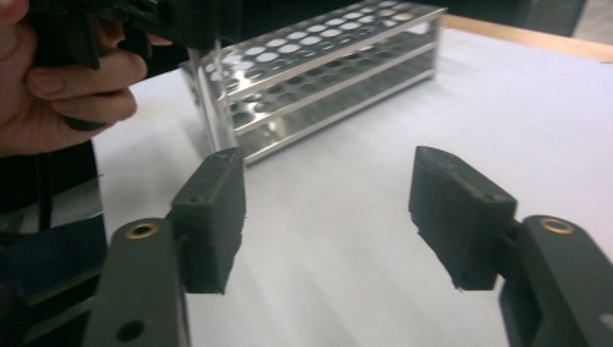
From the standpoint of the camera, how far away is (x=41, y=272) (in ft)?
0.900

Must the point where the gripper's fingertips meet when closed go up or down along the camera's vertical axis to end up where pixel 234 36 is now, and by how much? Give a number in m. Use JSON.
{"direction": "up", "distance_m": 0.071}

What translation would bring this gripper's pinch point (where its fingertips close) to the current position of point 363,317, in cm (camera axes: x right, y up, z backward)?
(2.3, -7.0, -5.8)

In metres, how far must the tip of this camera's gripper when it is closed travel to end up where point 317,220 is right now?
0.116

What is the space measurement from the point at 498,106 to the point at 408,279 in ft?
0.695

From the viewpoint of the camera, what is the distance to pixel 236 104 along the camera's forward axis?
275 mm

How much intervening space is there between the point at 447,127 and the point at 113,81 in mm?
263

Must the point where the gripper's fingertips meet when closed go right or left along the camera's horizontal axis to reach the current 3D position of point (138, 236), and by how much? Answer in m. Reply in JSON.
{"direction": "left", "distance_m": 0.047}

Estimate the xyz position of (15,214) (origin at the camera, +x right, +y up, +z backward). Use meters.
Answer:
(-1.220, -0.170, -1.310)

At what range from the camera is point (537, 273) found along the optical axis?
62 mm

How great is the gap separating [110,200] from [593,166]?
385 millimetres

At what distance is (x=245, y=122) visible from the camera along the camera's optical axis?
25.8 centimetres

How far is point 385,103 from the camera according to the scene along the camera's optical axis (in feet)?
1.076

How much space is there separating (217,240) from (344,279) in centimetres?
12.8

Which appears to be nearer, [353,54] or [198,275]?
[198,275]

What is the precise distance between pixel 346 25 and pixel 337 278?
242 mm

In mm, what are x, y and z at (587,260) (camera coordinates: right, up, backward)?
(54, -17, -60)

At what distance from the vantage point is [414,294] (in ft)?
0.577

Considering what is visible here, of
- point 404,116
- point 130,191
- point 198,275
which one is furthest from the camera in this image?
point 404,116

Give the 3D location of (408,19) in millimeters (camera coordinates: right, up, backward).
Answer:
(98, 148, -298)

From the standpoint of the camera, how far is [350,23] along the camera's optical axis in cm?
31.1

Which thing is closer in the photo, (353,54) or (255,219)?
(255,219)

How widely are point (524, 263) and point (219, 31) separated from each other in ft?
0.461

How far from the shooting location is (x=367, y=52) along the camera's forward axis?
316 mm

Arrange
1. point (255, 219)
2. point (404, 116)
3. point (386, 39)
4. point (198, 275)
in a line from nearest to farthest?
point (198, 275) < point (255, 219) < point (404, 116) < point (386, 39)

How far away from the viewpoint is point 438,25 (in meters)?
0.316

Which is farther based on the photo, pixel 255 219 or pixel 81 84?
pixel 255 219
